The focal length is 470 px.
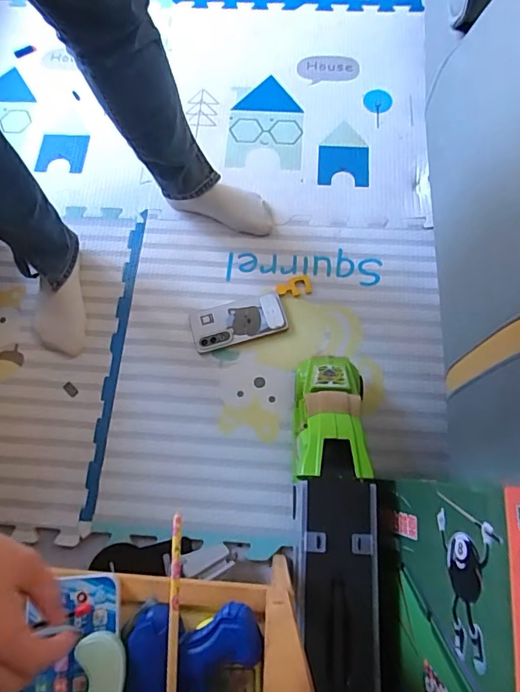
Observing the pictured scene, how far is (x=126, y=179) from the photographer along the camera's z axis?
914mm

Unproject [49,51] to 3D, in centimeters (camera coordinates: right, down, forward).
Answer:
(-47.2, -66.1, 104.0)

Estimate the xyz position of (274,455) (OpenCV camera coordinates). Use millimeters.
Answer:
(23, 170, 735)

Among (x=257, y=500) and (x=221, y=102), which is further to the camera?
(x=221, y=102)

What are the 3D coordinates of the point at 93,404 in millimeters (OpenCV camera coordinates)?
(-275, 96, 778)

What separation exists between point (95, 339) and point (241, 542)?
41.0 centimetres

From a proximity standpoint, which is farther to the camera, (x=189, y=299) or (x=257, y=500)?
(x=189, y=299)

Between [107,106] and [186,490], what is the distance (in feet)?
1.88

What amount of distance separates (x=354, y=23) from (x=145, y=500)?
107.1cm

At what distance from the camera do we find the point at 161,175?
78.5 cm

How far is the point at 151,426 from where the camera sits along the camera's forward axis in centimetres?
76.8

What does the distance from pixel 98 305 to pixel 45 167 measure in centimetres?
33.4

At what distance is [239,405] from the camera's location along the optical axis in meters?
0.77

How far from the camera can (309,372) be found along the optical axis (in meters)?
0.69

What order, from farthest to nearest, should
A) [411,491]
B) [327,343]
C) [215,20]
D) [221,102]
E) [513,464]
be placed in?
[215,20] > [221,102] > [327,343] > [411,491] > [513,464]

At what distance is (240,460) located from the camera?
0.74 metres

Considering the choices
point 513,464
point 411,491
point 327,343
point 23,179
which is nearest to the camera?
point 513,464

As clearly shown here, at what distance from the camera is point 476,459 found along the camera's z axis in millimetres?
501

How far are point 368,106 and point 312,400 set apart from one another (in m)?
0.66

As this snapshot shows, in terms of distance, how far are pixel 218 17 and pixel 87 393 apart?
35.02 inches

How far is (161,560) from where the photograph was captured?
693 mm

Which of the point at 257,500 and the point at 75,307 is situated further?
the point at 75,307

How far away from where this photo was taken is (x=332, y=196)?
0.90m
